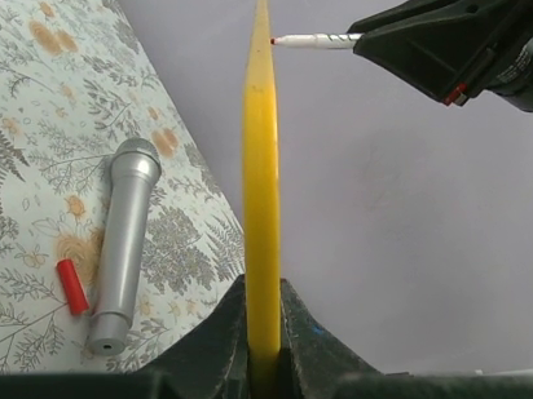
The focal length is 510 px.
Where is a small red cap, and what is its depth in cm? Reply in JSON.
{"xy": [78, 304], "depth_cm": 36.5}
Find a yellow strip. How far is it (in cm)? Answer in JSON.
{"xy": [261, 211], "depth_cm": 8.3}
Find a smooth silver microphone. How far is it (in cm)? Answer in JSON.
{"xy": [135, 163], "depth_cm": 48.2}
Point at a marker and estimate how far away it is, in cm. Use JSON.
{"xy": [304, 40], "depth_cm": 32.9}
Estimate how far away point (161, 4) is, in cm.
77.6
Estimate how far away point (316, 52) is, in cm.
73.4
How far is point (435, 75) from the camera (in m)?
0.363
